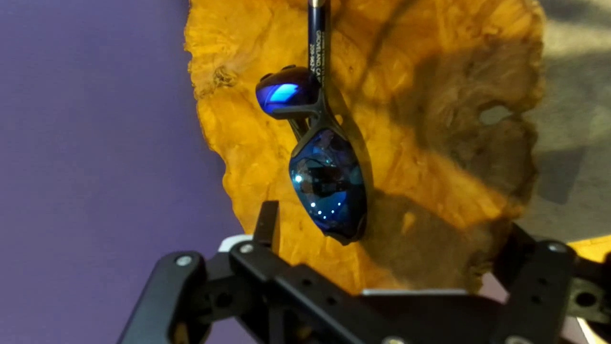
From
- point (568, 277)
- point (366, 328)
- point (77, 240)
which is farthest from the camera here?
point (77, 240)

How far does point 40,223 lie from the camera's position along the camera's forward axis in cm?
28.4

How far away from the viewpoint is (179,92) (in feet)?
1.224

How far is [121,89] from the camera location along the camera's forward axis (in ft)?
1.137

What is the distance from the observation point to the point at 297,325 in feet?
0.335

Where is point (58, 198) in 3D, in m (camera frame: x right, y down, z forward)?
(-0.209, 0.021, 0.295)

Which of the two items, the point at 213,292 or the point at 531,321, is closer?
the point at 531,321

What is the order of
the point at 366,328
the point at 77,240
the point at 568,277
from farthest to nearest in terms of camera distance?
the point at 77,240 → the point at 568,277 → the point at 366,328

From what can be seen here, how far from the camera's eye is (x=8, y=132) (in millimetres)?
291

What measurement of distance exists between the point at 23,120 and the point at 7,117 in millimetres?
10

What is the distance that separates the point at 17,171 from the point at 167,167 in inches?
4.56

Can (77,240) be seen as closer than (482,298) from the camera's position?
No

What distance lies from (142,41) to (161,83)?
0.050m

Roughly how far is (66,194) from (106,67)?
0.431ft

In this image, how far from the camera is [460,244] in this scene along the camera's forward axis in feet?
0.492

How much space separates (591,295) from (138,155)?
344 mm

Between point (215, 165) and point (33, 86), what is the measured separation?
0.171 m

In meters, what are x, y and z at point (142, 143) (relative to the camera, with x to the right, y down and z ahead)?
(-0.162, -0.029, 0.343)

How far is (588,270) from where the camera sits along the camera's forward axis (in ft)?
0.367

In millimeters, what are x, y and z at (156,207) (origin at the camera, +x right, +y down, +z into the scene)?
(-143, 32, 333)

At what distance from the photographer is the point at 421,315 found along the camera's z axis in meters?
0.088

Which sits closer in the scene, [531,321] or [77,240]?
[531,321]

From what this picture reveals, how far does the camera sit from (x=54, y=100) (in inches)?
12.41
